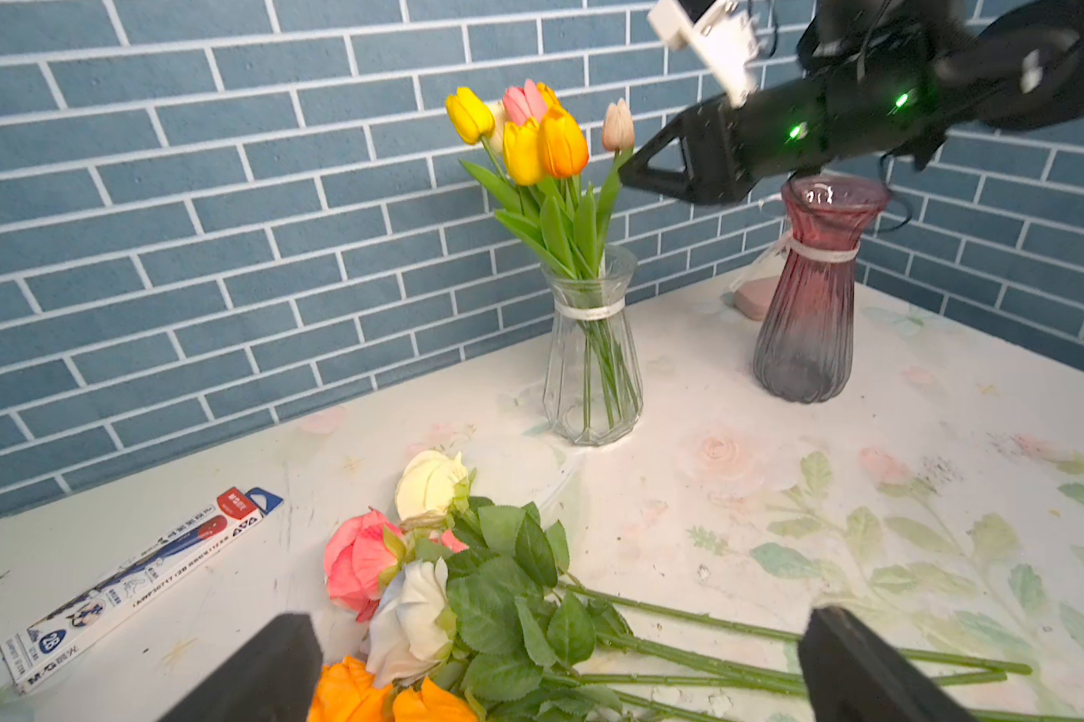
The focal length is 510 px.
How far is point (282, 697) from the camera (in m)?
0.080
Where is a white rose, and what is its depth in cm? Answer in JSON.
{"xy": [408, 625], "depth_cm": 31.6}
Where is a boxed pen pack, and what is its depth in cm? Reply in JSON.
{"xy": [50, 644], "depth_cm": 39.0}
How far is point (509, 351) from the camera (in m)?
0.702
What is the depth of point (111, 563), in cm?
45.7
